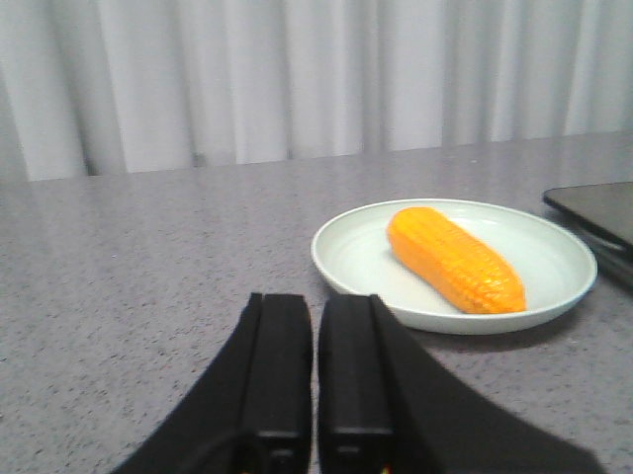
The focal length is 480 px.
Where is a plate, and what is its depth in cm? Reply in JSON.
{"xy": [557, 269], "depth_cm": 35.6}
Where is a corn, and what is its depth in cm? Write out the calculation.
Pixel: (469, 274)
Edges: (438, 291), (477, 239)
Span in the image = √((477 − 438)² + (291 − 239)²) = 65 px
Real span ≈ 4.6 cm
Depth = focal length × real span / span in the image = 480 × 4.6 / 65 = 34.0 cm
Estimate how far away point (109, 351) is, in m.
0.298
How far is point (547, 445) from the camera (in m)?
0.062
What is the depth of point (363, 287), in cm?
35.1
